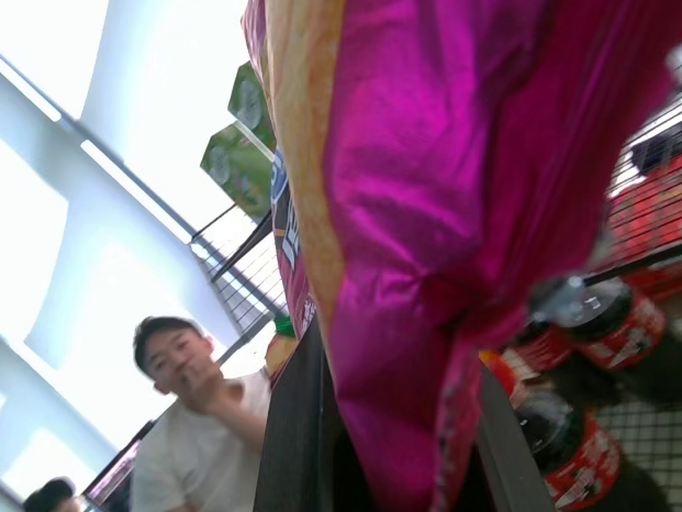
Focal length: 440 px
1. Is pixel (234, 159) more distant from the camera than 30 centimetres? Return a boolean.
True
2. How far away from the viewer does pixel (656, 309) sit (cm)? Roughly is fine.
34 centimetres
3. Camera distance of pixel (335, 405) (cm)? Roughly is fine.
6 centimetres
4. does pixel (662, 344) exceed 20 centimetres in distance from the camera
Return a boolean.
True
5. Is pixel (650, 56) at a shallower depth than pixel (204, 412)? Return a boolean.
True
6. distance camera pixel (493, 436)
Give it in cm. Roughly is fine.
7 centimetres
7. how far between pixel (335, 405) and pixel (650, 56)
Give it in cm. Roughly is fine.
5 centimetres
